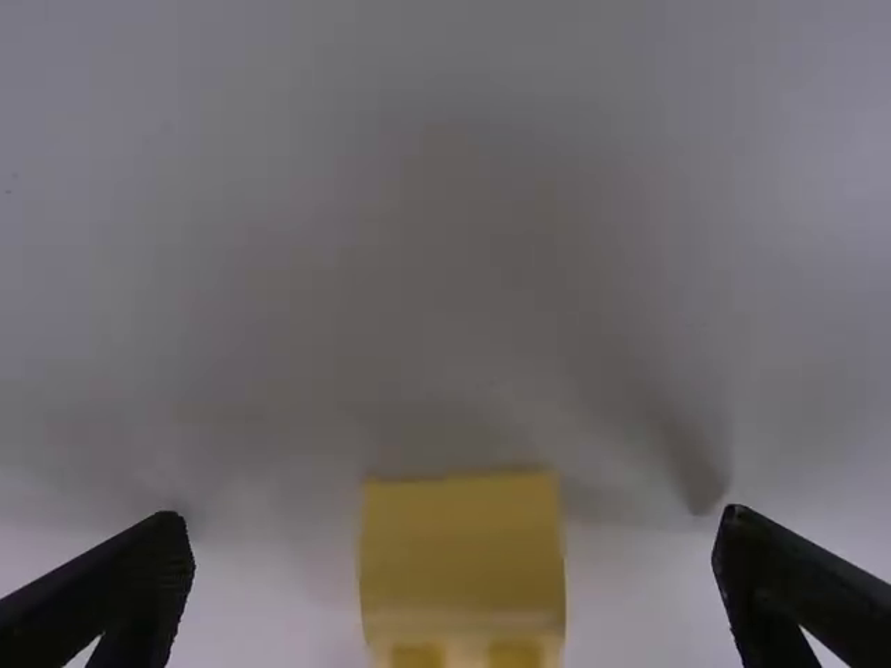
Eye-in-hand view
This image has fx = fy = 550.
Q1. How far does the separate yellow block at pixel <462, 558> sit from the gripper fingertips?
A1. Estimated at 0.6cm.

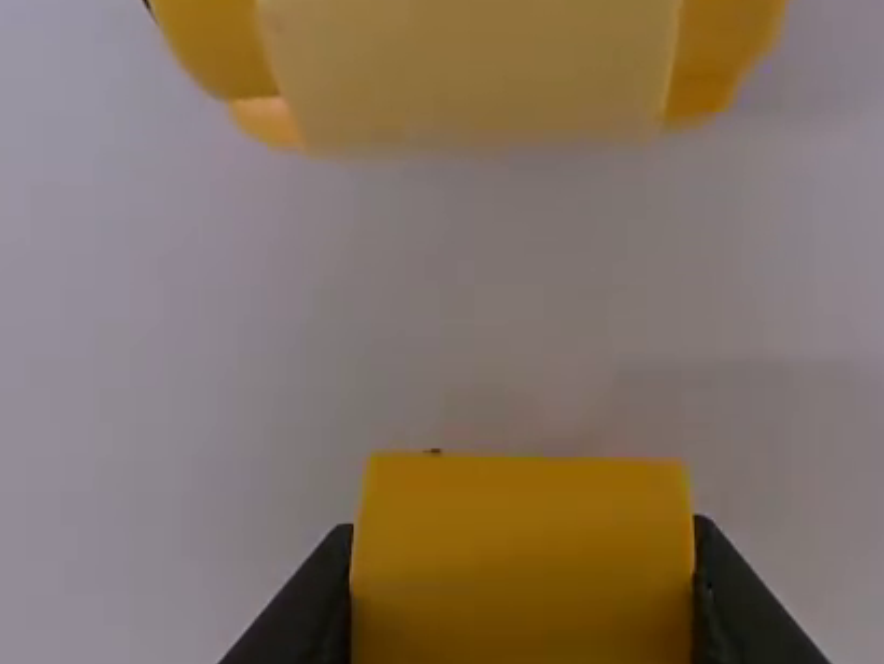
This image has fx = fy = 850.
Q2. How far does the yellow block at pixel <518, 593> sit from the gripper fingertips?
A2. Estimated at 1.5cm.

